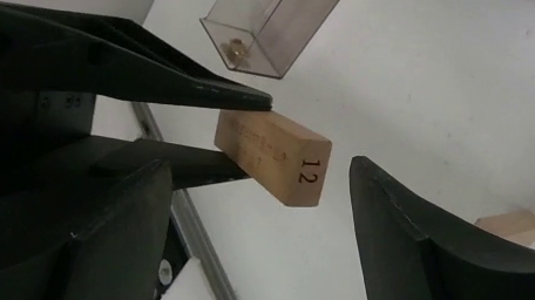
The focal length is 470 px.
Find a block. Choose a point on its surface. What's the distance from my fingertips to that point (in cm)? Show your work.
Where the fingertips would meet: at (260, 167), depth ≈ 14.9 cm
Block: at (278, 151), depth ≈ 16.9 cm
Ahead = object depth − fingertip depth = 16.9 − 14.9 = 2.0 cm
Right of the fingertips ≈ 0.6 cm
Down from the fingertips ≈ -0.3 cm
Distance = √(ahead² + right² + down²) = √(2.0² + 0.6² + (-0.3)²) = 2.1 cm
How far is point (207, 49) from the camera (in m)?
0.567
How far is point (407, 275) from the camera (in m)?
0.084
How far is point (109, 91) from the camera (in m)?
0.156
